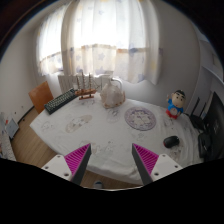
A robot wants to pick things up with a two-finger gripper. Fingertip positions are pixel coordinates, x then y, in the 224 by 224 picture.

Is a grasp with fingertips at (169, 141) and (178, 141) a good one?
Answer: No

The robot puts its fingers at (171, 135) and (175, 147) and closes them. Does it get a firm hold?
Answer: Yes

